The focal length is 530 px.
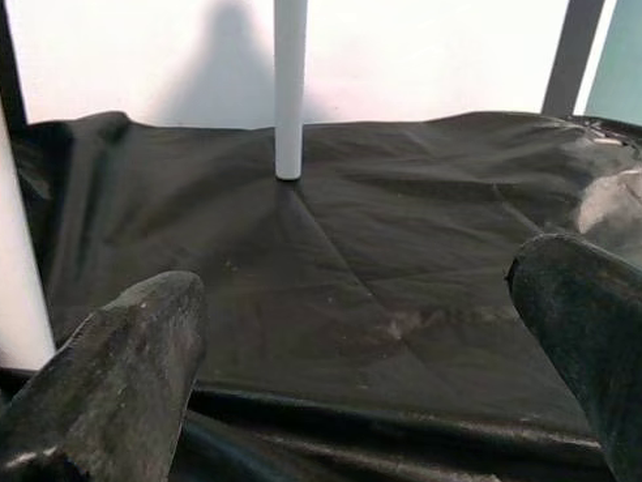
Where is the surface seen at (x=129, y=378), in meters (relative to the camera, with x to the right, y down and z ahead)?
(-0.025, 0.018, 0.069)

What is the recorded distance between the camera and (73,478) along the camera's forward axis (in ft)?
0.192

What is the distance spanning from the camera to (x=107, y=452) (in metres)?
0.063

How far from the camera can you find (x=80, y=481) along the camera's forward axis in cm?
5.9

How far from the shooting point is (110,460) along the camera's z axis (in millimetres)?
63

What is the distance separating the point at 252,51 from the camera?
1.896 ft

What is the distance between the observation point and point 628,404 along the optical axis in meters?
0.072

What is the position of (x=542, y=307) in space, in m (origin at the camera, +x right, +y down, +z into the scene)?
(0.038, 0.011, 0.092)

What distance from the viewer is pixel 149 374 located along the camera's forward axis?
74 millimetres

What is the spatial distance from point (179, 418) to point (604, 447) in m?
0.064

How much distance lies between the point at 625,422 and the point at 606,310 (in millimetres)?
15

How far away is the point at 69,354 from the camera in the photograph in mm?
69

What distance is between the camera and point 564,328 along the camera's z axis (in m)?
0.085

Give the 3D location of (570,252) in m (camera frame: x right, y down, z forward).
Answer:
(0.042, 0.002, 0.088)
